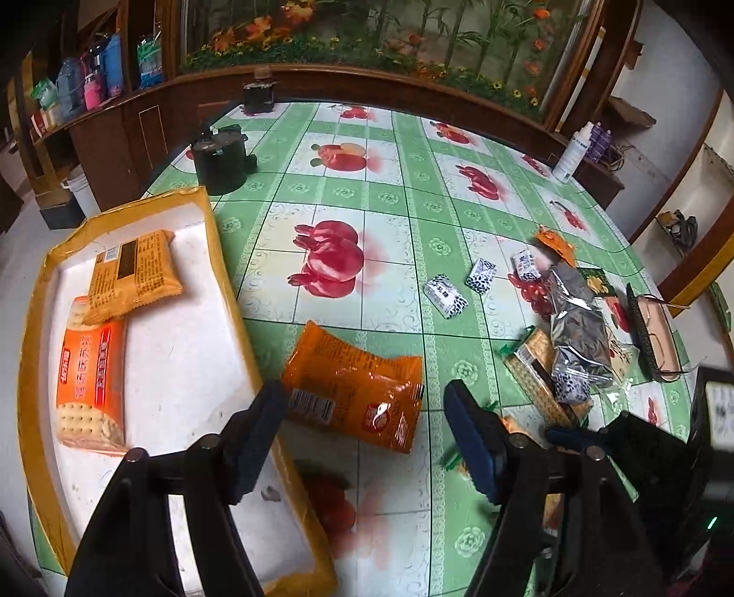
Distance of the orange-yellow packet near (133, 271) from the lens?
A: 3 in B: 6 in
B
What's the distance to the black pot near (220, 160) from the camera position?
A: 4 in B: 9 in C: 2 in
B
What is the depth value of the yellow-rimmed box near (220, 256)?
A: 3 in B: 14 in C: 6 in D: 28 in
C
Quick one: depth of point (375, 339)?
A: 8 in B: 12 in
A
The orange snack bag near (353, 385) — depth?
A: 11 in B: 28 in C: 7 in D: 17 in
C
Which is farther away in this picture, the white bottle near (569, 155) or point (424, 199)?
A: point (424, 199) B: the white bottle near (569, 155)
B
